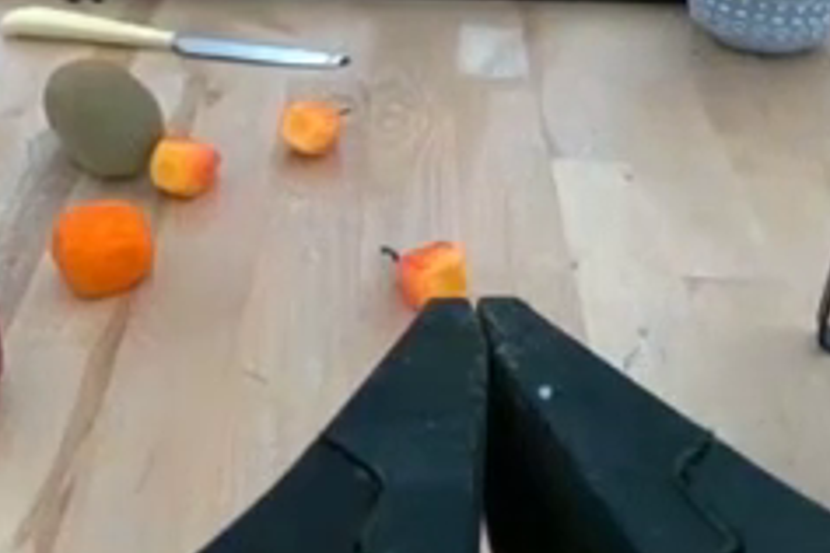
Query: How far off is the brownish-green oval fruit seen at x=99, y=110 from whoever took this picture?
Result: Around 54.5 cm.
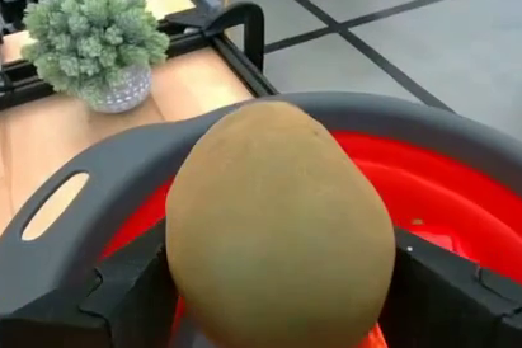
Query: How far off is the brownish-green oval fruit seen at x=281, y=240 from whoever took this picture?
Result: Around 7.2 cm.
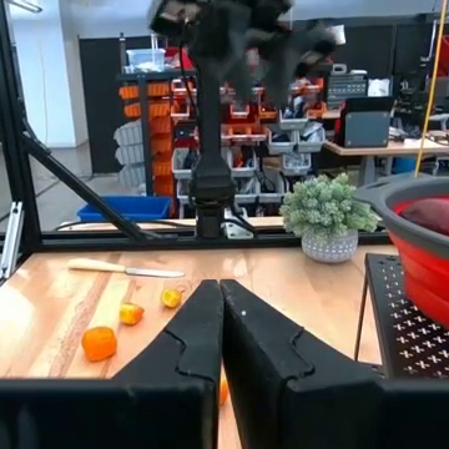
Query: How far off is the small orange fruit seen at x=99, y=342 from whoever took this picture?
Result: Around 48.1 cm.
